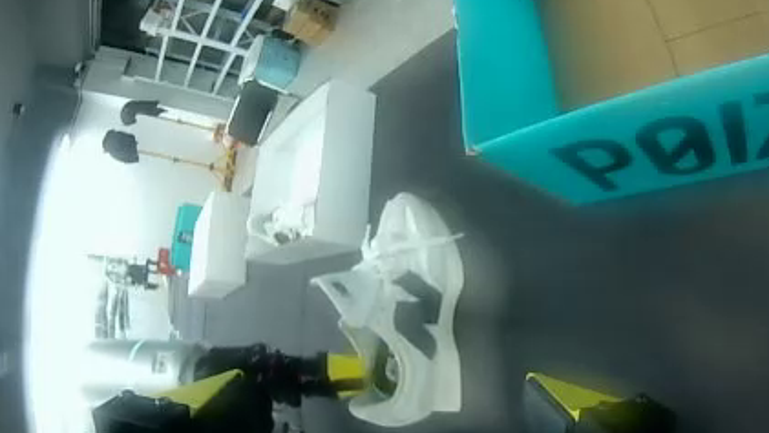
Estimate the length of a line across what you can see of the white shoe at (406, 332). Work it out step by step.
True size ≈ 22.7 cm
Opposite edges: (376, 229), (430, 411)
Size in pixels = √((430 - 376)² + (411 - 229)²) = 190 px
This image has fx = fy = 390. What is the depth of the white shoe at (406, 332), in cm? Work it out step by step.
Distance from the camera = focal length × true size / size in pixels = 390 × 22.7 / 190 = 46.6 cm
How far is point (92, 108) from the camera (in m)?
3.615
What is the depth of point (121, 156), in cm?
364.4
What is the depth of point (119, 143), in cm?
362.2
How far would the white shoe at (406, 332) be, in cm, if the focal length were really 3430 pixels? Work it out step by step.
Distance from the camera = focal length × true size / size in pixels = 3430 × 22.7 / 190 = 409.8 cm
